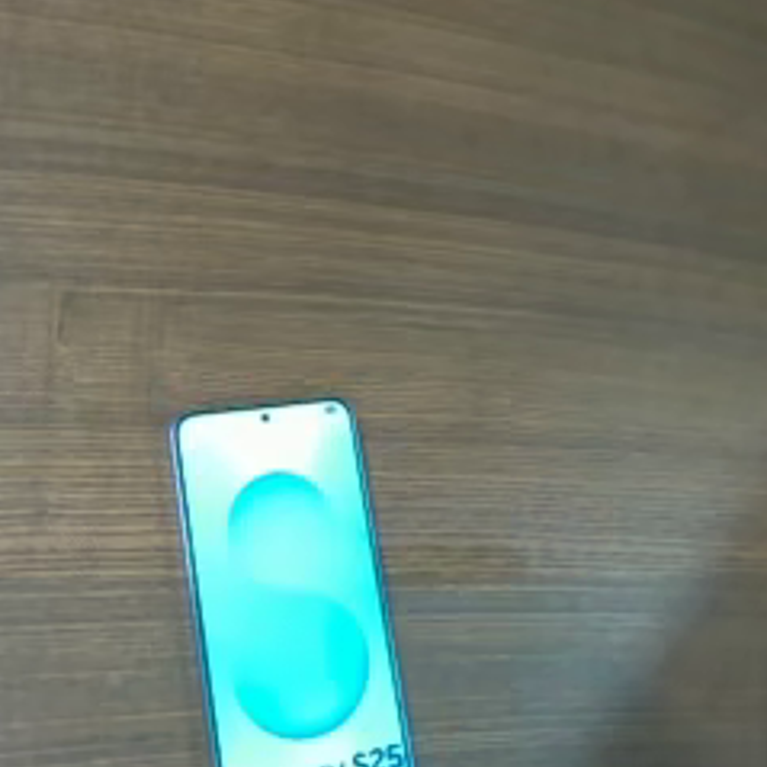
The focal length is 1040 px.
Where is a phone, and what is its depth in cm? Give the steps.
Pixel: (312, 739)
Edge pixels: (197, 625), (384, 598)
Size in pixels = sqrt((384 - 197)**2 + (625 - 598)**2) = 189 px
Real size ~ 6.9 cm
Depth = focal length * real size / size in pixels = 1040 * 6.9 / 189 = 38.0 cm
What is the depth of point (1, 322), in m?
0.369
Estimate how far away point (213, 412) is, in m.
0.389
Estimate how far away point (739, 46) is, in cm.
55.3
